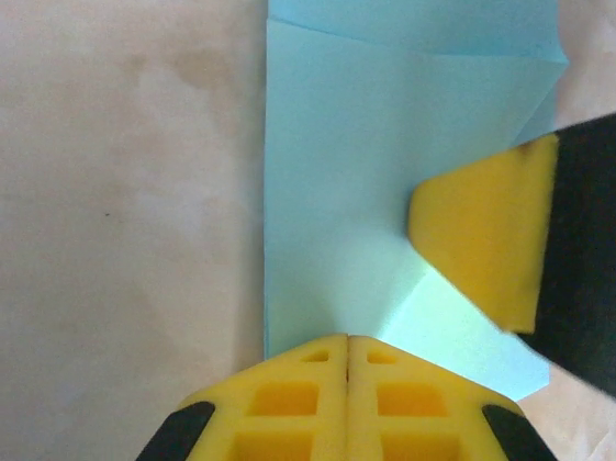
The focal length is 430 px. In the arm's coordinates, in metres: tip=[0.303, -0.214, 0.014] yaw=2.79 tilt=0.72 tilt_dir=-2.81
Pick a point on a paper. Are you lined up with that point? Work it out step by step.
Paper: at (364, 154)
Where the gripper would land if lowered straight down: (341, 355)
Offset right in the picture ≈ 0.005 m
Offset up in the picture ≈ 0.044 m
Picture right, in the arm's axes = (cos(yaw), sin(yaw)) = (cos(2.79), sin(2.79)) = (-0.939, 0.344)
Picture up, in the arm's axes = (-sin(yaw), cos(yaw)) = (-0.344, -0.939)
Move = offset right × picture right + offset up × picture up = 0.005 × (-0.939, 0.344) + 0.044 × (-0.344, -0.939) = (-0.020, -0.040) m
New position = tip + move = (0.303, -0.214) + (-0.020, -0.040) = (0.283, -0.254) m
Length of the move = √((-0.020)² + (-0.040)²) = 0.045 m
Lined up (within 0.02 m)? 0.045 ≥ 0.02, so no
